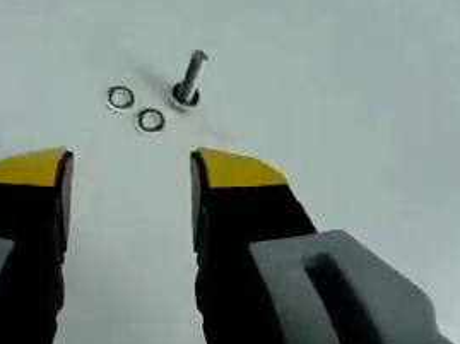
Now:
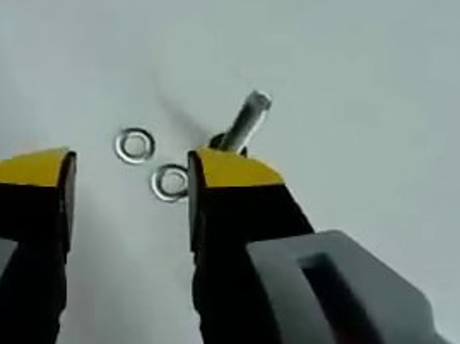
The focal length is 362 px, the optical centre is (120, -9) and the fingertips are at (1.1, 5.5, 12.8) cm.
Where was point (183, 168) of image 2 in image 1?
[157, 111]
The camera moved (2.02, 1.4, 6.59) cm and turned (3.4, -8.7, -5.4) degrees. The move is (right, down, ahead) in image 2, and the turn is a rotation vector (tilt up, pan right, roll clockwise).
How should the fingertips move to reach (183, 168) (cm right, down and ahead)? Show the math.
Match in image 1: (157, 111)
Lens distortion: too large to triangulate
Depth by eye ≈ 15.2 cm
Right of the camera ≈ 3.0 cm
Down from the camera ≈ 8.2 cm
Offset = (right, down, depth) - fingertips = (3.0, 8.2, 15.2) - (1.1, 5.5, 12.8) = (1.9, 2.7, 2.4) cm
Between the fingers? no
